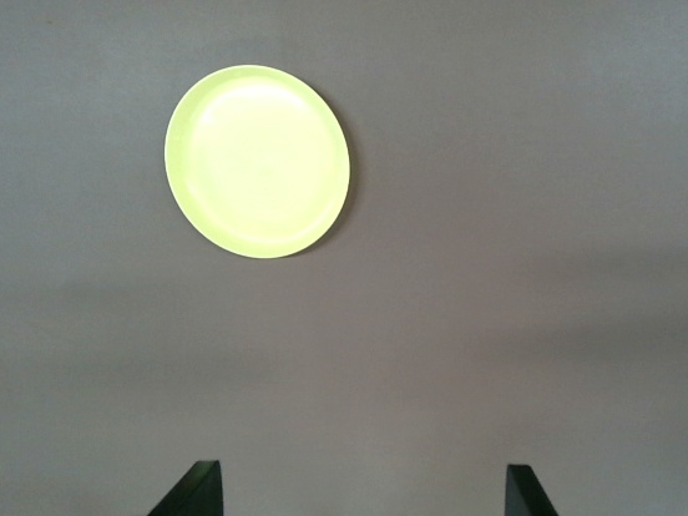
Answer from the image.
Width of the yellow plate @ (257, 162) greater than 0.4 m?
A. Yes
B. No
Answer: B
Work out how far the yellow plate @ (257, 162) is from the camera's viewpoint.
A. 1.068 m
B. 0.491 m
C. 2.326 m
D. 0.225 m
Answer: B
